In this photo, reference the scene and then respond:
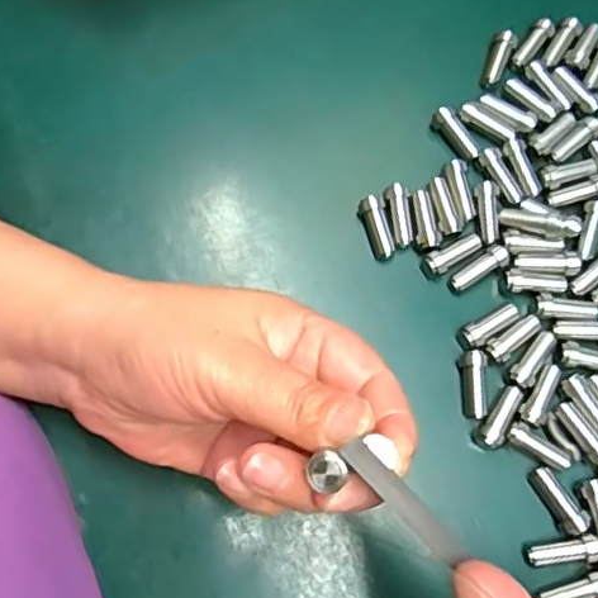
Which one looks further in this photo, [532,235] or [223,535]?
[532,235]

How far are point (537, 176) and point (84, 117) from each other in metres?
0.204

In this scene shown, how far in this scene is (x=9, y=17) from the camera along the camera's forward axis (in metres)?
0.339

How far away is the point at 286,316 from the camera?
24.1 centimetres

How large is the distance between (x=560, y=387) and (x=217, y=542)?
15.0 cm

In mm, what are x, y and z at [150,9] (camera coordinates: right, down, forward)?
(-71, -138, 343)

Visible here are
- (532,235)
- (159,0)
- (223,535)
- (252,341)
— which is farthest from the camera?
(159,0)

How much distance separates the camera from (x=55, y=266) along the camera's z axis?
0.815ft

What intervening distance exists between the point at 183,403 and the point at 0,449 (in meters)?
0.077

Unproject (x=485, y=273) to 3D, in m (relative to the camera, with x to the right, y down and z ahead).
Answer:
(0.080, -0.011, 0.311)

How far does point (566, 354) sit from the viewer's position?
0.301 m

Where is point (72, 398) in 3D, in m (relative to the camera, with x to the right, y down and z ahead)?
(-0.077, 0.034, 0.247)

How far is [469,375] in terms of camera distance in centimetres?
29.6

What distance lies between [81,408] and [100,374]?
0.067 feet

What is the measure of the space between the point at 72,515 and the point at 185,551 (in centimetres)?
4.5

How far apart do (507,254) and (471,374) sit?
0.180ft

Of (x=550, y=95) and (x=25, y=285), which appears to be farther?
(x=550, y=95)

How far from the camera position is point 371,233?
0.311m

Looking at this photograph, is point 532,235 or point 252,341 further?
point 532,235

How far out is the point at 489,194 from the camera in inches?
12.42

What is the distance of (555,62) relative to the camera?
0.336m

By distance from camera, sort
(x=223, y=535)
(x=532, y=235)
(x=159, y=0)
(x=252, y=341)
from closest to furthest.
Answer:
1. (x=252, y=341)
2. (x=223, y=535)
3. (x=532, y=235)
4. (x=159, y=0)

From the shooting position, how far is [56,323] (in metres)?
0.239
